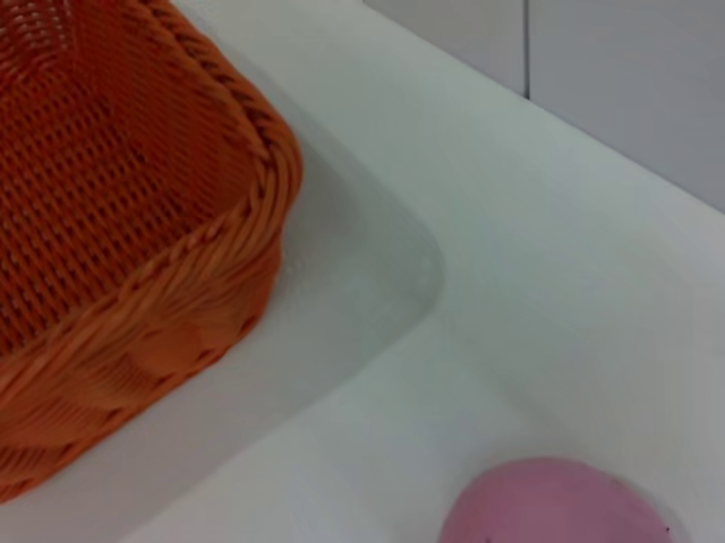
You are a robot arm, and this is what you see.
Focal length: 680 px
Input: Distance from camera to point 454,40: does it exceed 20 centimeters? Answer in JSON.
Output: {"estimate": true}
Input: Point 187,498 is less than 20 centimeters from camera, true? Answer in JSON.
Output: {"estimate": false}
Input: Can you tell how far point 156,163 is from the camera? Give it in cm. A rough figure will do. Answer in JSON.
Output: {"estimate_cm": 45}
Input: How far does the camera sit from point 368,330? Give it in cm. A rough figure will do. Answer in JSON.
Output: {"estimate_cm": 38}
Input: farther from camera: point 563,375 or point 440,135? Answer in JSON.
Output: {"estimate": "point 440,135"}
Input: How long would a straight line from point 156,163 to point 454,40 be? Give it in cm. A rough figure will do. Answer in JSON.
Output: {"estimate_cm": 22}
